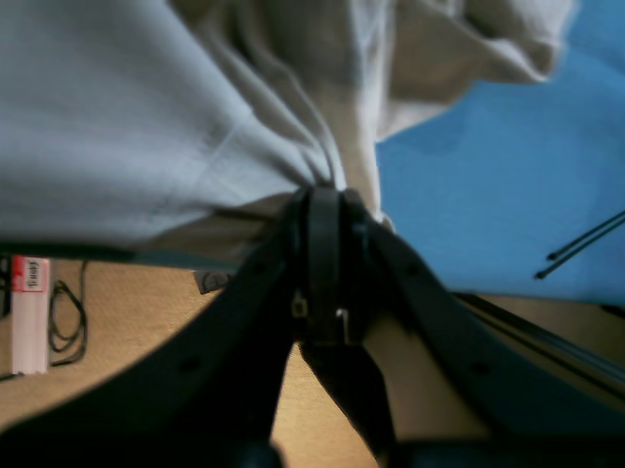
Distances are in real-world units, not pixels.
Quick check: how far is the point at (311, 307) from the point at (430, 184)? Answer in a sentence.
The segment joining the point at (311, 307) and the point at (430, 184) has a length of 5.1 in.
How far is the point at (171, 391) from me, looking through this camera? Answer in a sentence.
The point at (171, 391) has a depth from the camera of 2.1 in.
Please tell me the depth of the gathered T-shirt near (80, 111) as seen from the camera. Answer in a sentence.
In camera coordinates, the gathered T-shirt near (80, 111) has a depth of 5.0 in.
